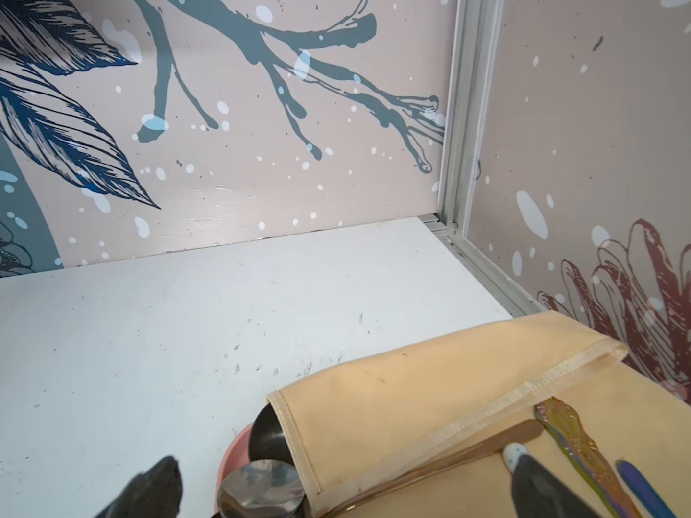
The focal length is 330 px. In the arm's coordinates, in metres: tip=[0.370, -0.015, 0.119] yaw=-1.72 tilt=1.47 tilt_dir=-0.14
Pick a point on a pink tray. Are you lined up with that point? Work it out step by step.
Pink tray: pixel (234, 451)
Going straight down, the gripper lands: below the image
Offset right in the image ≈ -0.069 m
Offset up in the image ≈ 0.065 m
Image right, in the arm's axes = (cos(yaw), sin(yaw)) = (cos(-1.72), sin(-1.72)) = (-0.149, -0.989)
Image up, in the arm's axes = (-sin(yaw), cos(yaw)) = (0.989, -0.149)
Move = offset right × image right + offset up × image up = -0.069 × (-0.149, -0.989) + 0.065 × (0.989, -0.149) = (0.075, 0.059) m
Goal = tip + move = (0.370, -0.015) + (0.075, 0.059) = (0.445, 0.044) m
Length of the move = √(0.075² + 0.059²) = 0.095 m
Lined up (within 0.02 m)? 0.095 ≥ 0.02, so no
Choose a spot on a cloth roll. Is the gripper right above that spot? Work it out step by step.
Cloth roll: pixel (430, 399)
Going straight down, the gripper lands: below the image
Offset right in the image ≈ 0.055 m
Offset up in the image ≈ 0.095 m
Image right, in the arm's axes = (cos(yaw), sin(yaw)) = (cos(-1.72), sin(-1.72)) = (-0.149, -0.989)
Image up, in the arm's axes = (-sin(yaw), cos(yaw)) = (0.989, -0.149)
Move = offset right × image right + offset up × image up = 0.055 × (-0.149, -0.989) + 0.095 × (0.989, -0.149) = (0.086, -0.069) m
Goal = tip + move = (0.370, -0.015) + (0.086, -0.069) = (0.456, -0.084) m
Length of the move = √(0.086² + (-0.069)²) = 0.110 m
Lined up (within 0.02 m)? 0.110 ≥ 0.02, so no
